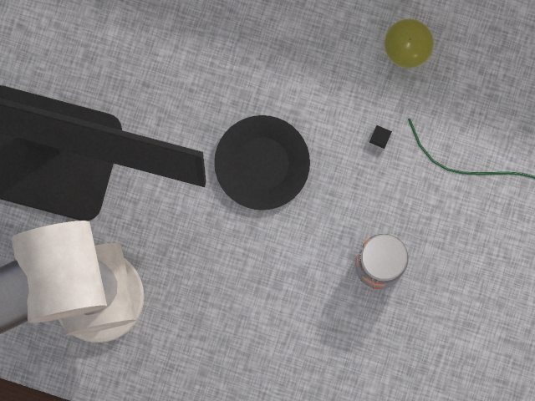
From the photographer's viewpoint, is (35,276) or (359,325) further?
(359,325)

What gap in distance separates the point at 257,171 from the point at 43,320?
1.974 feet

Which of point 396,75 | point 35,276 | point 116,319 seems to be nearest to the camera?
point 35,276

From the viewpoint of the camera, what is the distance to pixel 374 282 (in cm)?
367.3

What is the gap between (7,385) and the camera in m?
4.593

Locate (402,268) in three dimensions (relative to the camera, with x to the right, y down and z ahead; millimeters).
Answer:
(199, 100, 3641)

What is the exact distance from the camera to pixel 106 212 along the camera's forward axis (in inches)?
148.75

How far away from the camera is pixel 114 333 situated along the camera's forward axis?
12.209 ft

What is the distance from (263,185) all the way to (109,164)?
0.782 feet

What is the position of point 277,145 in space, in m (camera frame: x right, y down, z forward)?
(0.016, -0.084, 3.790)

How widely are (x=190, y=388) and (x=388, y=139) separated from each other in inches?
19.08

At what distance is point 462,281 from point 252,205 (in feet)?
1.118

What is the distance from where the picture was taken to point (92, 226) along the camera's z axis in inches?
148.64

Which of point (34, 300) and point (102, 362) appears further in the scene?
point (102, 362)

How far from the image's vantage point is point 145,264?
3.769 metres

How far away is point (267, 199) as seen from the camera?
3.772m

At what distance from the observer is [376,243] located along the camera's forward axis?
11.958 feet

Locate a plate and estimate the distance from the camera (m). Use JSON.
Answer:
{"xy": [262, 162], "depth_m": 3.786}
